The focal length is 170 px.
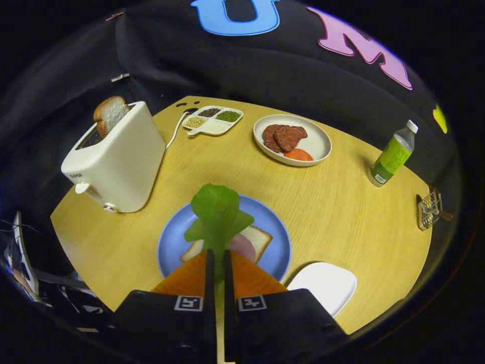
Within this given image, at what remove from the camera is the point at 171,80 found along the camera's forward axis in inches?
23.96

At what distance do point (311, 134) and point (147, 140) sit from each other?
16.14 inches

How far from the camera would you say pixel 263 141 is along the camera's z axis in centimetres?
40.0

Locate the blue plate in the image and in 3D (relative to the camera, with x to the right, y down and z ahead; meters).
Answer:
[274,247], at (0.054, 0.116, 0.238)

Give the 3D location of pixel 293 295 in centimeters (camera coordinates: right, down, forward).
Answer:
(2.9, 6.6, 6.3)

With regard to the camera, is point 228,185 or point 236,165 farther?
point 236,165

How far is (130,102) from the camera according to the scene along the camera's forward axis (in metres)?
0.65

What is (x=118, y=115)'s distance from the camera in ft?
0.70

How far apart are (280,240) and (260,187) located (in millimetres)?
127

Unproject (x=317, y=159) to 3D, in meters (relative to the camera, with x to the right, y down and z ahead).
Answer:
(0.183, -0.064, 0.369)

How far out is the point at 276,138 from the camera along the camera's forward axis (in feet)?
1.24

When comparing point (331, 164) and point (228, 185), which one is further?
point (331, 164)

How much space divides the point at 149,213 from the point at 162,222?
0.130 feet

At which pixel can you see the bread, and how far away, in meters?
[256,237], 0.233 meters

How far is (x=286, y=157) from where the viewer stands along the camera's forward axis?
339 mm

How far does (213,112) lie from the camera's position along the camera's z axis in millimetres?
494

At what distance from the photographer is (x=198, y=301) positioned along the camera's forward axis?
0.189 ft

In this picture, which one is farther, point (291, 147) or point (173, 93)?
point (173, 93)

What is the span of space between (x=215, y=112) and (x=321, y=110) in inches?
14.40
